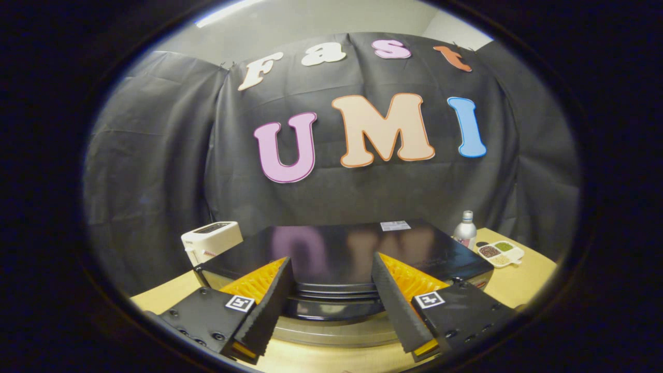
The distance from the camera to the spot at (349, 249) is 209 mm.
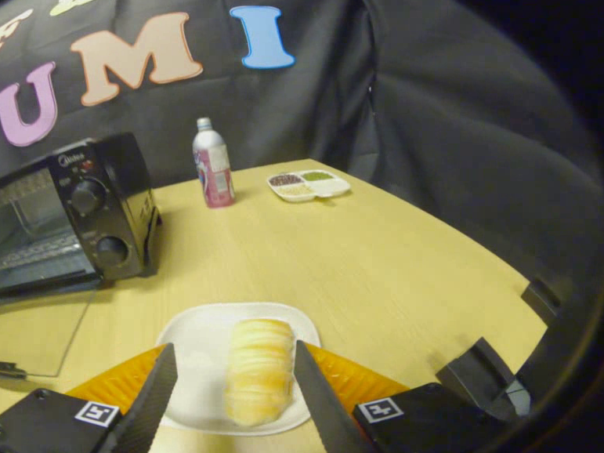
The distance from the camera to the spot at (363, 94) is 789 mm.
